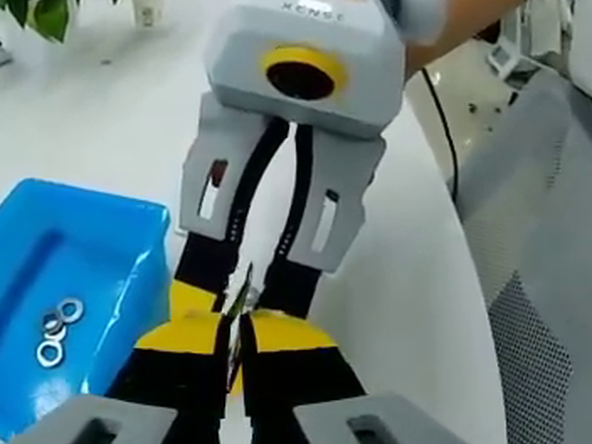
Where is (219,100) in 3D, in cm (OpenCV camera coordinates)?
(-3.3, -5.3, 14.5)

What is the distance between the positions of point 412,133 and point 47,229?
41.4 centimetres

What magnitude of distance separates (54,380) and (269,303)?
144 mm

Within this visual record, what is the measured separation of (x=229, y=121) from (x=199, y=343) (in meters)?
0.097

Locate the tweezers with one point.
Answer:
(236, 305)

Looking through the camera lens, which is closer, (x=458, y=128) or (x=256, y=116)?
(x=256, y=116)

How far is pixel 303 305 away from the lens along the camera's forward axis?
149 mm

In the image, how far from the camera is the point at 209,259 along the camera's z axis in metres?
0.147

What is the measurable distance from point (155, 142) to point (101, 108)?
11.4cm

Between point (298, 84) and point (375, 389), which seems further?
point (375, 389)

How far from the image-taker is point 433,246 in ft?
0.969

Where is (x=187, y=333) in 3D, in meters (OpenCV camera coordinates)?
(-0.031, 0.035, 0.099)

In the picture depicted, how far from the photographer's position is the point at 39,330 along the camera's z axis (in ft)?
0.591

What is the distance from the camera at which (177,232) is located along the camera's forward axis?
0.269m

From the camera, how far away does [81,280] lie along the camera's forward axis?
8.50 inches

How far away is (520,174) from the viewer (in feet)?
0.956

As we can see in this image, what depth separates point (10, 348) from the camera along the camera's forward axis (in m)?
0.164

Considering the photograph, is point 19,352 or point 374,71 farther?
point 19,352
